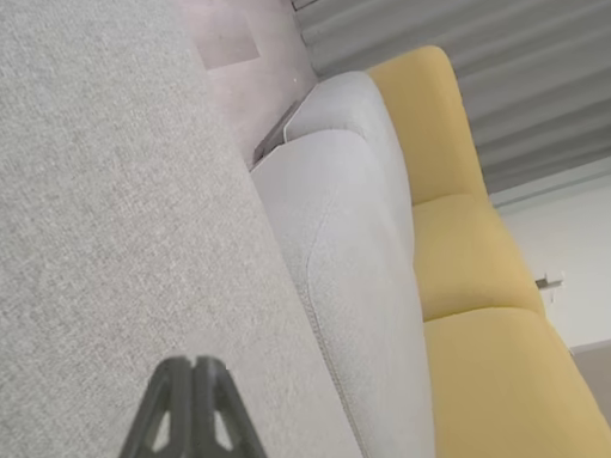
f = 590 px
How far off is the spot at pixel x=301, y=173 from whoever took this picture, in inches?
about 45.7in

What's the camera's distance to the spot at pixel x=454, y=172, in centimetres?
about 285.6cm

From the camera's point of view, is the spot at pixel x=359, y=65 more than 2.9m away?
yes

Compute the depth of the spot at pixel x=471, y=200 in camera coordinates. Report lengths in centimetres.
about 270.2cm

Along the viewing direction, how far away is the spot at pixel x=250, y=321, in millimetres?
about 288mm

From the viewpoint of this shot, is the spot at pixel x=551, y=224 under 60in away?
no

